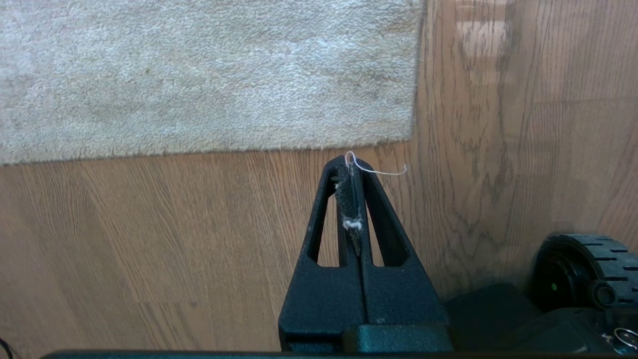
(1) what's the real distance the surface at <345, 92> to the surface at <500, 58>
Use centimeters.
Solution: approx. 20 cm
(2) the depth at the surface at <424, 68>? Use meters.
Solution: approx. 0.41 m
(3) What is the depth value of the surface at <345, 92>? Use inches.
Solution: approx. 16 in
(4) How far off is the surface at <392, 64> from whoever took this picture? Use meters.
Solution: approx. 0.38 m
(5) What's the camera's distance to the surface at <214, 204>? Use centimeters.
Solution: approx. 50 cm
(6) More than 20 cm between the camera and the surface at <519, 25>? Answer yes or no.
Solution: yes
